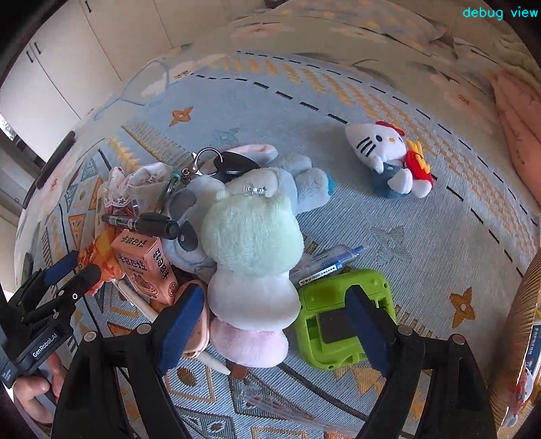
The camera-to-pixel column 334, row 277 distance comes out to 5.1 in.
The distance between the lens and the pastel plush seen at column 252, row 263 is 3.9 in.
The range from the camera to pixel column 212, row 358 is 5.2 in.
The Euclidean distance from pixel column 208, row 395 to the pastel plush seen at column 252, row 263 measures 4.9 in.
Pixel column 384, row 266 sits 5.8 in from the camera.
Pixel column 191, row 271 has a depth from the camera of 5.3 in.
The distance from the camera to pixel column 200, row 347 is 4.6 in.
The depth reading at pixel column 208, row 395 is 4.8 in.
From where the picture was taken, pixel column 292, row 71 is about 10.4 in away.
